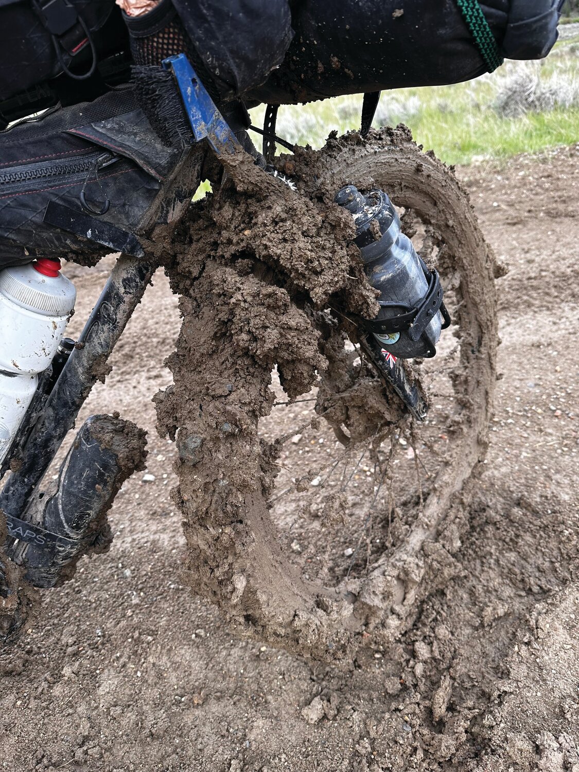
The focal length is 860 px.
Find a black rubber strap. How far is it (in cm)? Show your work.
Position in the image: (92, 228)
Opposite edges: (46, 209), (143, 251)
Size in the image = √((143 − 46)² + (251 − 209)²) = 106 px
Real size ≈ 12.1 cm
Distance = focal length × real size / size in the image = 860 × 12.1 / 106 = 98.2 cm
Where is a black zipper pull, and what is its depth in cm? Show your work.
Position in the image: (95, 171)
Opposite edges: (90, 214), (104, 153)
Size in the image = √((104 − 90)² + (214 − 153)²) = 63 px
Real size ≈ 6.9 cm
Distance = focal length × real size / size in the image = 860 × 6.9 / 63 = 94.2 cm
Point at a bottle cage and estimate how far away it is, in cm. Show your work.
Position in the image: (414, 313)
Opposite edges: (376, 334), (442, 293)
Size in the image = √((442 − 376)² + (334 − 293)²) = 78 px
Real size ≈ 10.3 cm
Distance = focal length × real size / size in the image = 860 × 10.3 / 78 = 113.6 cm
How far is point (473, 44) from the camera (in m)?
0.942
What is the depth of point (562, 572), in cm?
136.7
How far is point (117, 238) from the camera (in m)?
0.993
